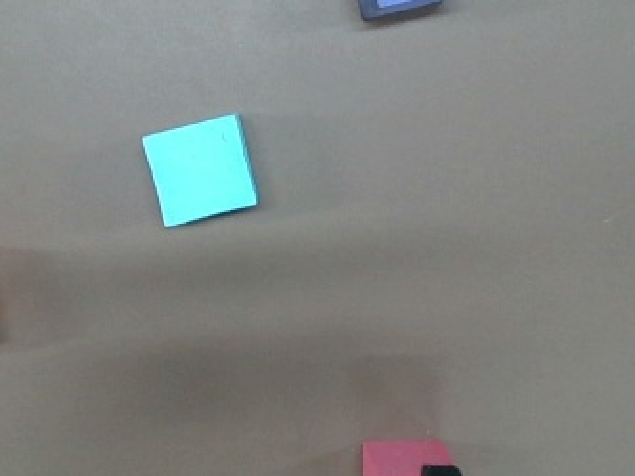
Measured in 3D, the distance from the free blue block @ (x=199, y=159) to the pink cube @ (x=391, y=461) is ten inches.
